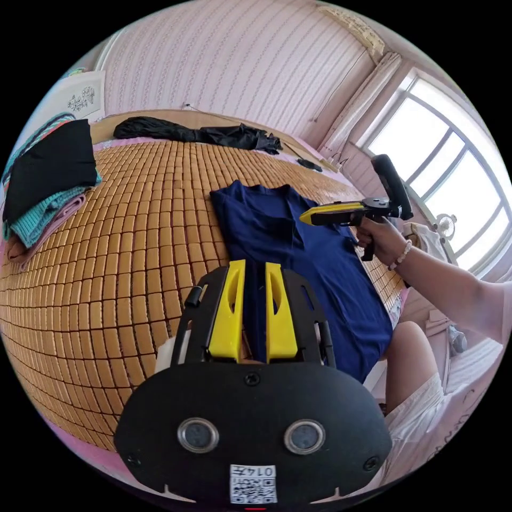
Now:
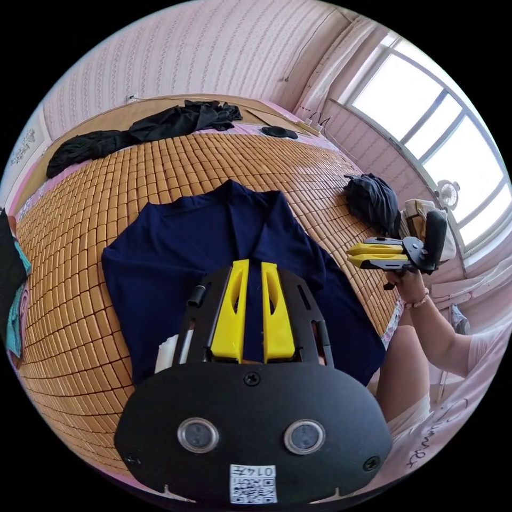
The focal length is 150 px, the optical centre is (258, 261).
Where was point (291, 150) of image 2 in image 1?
[318, 179]
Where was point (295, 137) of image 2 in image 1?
[320, 170]
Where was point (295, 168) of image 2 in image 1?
[322, 191]
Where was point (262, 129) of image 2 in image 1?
[297, 160]
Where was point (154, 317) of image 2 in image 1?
[243, 240]
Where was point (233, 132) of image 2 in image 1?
[279, 158]
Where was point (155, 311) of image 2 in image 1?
[244, 237]
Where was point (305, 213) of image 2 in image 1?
hidden
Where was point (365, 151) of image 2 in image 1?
[374, 190]
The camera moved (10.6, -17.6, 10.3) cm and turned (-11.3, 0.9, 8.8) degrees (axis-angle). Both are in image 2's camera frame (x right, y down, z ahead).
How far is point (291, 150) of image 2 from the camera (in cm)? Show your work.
Same point in image 1: (318, 179)
Lens distortion: too large to triangulate
Estimated depth ≈ 54.6 cm
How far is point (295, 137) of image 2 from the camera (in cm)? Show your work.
Same point in image 1: (320, 170)
Lens distortion: too large to triangulate
Estimated depth ≈ 64.6 cm
